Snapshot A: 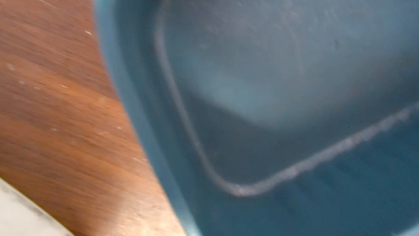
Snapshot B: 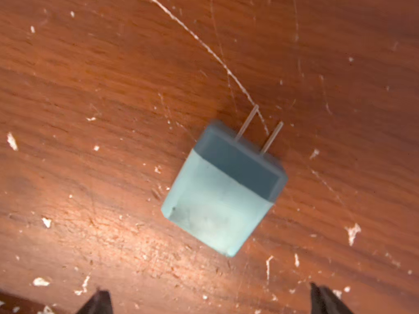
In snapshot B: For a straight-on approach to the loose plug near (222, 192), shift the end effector 0.9 centimeters to the right and 1.9 centimeters up.
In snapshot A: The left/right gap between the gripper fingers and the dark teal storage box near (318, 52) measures 7.6 centimeters to the right.
